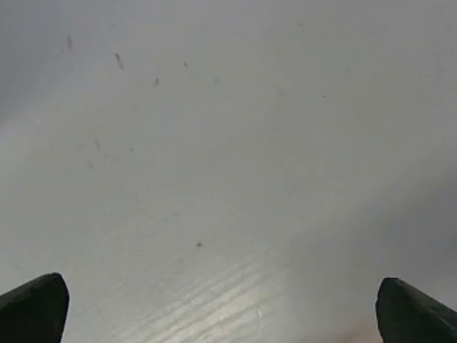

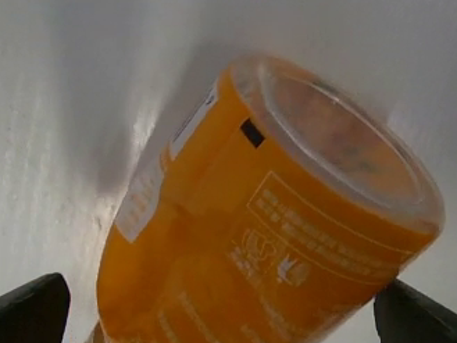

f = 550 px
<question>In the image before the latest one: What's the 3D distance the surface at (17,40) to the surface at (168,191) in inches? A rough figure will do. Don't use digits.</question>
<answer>six inches</answer>
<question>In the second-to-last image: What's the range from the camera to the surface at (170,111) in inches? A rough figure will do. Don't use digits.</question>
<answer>thirteen inches</answer>
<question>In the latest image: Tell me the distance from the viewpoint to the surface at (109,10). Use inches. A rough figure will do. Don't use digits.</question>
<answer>six inches</answer>
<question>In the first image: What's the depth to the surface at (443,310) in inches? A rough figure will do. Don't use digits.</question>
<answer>four inches</answer>
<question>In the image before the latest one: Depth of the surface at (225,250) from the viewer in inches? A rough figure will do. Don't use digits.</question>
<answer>twelve inches</answer>
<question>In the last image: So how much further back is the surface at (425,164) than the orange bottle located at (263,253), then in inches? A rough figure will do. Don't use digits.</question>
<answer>two inches</answer>
